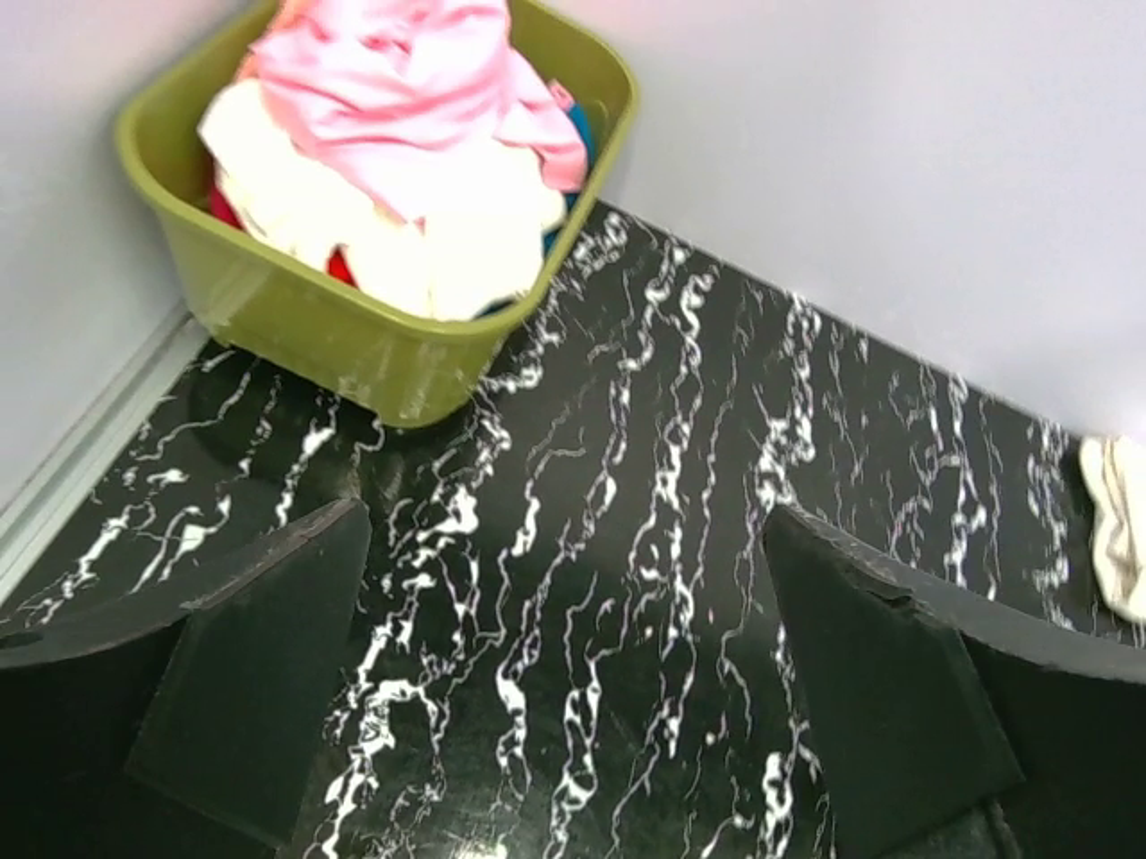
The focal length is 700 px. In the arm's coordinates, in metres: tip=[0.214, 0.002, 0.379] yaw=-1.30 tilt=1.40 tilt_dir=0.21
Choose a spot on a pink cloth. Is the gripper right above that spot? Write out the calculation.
Pink cloth: pixel (376, 85)
Spot straight below the gripper: (388, 736)
Offset right in the picture ~ -0.079 m
Offset up in the picture ~ 0.362 m
Picture right, in the arm's axes = (cos(yaw), sin(yaw)) = (cos(-1.30), sin(-1.30)) = (0.267, -0.964)
Picture up, in the arm's axes = (-sin(yaw), cos(yaw)) = (0.964, 0.267)
Move = offset right * picture right + offset up * picture up = -0.079 * (0.267, -0.964) + 0.362 * (0.964, 0.267) = (0.328, 0.173) m
New position = tip + move = (0.214, 0.002) + (0.328, 0.173) = (0.542, 0.175) m
Distance to move = sqrt(0.328**2 + 0.173**2) = 0.371 m
Lined up (within 0.02 m)? 0.371 >= 0.02, so no
